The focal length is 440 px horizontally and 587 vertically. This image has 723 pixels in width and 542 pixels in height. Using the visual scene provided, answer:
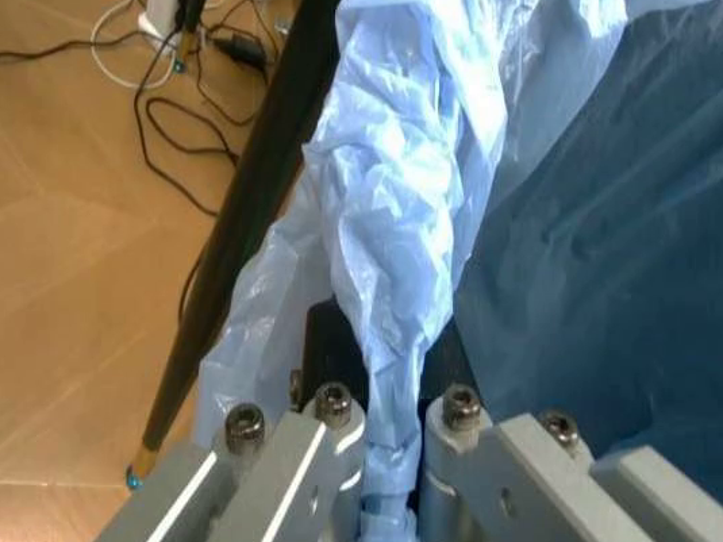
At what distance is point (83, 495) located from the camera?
598 mm

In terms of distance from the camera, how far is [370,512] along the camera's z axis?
0.098 metres

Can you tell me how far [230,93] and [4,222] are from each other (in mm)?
567

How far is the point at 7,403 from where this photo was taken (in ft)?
1.968

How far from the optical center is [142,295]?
77.4cm

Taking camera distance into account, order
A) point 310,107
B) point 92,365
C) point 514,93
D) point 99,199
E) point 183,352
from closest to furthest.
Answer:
point 514,93 → point 310,107 → point 183,352 → point 92,365 → point 99,199

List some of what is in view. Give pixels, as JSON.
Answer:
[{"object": "bag", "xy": [400, 306]}]

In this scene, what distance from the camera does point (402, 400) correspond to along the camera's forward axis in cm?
9.7

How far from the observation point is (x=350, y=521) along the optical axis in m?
0.093

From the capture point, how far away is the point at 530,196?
174mm

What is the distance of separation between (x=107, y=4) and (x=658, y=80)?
4.014 ft

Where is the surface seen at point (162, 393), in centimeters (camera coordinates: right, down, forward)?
(-24.5, 11.4, 52.3)

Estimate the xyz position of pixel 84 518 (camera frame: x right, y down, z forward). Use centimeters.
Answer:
(-39.3, 26.3, 58.8)

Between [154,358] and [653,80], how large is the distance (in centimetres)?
75.6

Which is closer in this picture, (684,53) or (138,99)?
(684,53)

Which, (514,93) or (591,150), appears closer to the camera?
(514,93)

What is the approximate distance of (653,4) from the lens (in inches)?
5.22

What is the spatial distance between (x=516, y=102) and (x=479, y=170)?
5.3 centimetres
